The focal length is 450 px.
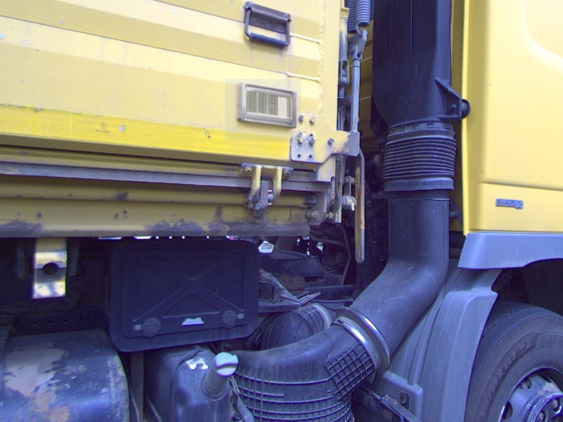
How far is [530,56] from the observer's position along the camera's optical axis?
4.93 feet

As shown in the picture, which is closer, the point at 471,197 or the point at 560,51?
the point at 471,197

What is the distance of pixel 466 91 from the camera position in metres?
1.54

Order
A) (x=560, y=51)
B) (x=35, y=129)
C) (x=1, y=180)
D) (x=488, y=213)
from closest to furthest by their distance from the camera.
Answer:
(x=1, y=180) < (x=35, y=129) < (x=488, y=213) < (x=560, y=51)

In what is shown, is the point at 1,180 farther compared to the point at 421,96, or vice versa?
the point at 421,96

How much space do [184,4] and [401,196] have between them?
0.97 metres

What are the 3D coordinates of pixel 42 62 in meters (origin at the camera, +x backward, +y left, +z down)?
(-1.20, 0.62, -0.37)

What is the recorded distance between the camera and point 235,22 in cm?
112

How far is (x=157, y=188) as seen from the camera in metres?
1.07

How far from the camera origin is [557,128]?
5.80 feet

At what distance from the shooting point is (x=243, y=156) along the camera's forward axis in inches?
57.7

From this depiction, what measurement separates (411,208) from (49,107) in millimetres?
1196

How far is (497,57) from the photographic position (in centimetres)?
140

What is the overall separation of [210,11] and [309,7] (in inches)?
10.1

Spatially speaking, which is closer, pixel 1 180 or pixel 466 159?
pixel 1 180

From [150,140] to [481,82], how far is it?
1.09 metres

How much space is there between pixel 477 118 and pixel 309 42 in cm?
75

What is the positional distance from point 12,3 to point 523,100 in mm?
1601

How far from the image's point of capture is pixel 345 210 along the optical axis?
238 cm

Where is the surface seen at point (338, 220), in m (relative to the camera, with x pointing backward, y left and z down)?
(-2.54, -0.33, 0.05)

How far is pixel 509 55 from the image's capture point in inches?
59.8

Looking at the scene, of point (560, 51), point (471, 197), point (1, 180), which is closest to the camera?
point (1, 180)

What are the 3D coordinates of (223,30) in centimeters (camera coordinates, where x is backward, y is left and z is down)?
(-115, 15, -45)
